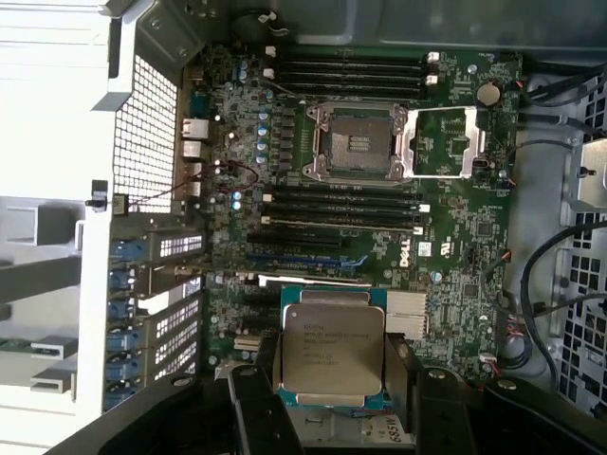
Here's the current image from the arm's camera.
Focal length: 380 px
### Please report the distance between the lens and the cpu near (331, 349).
Maybe 16.0 centimetres.

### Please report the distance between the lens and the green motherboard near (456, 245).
Maybe 35.3 centimetres.

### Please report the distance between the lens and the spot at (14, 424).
Maybe 42.2 centimetres.

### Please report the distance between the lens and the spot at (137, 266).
Maybe 25.9 centimetres.

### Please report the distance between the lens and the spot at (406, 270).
Maybe 35.7 centimetres.

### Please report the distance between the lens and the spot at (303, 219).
Maybe 35.7 centimetres.

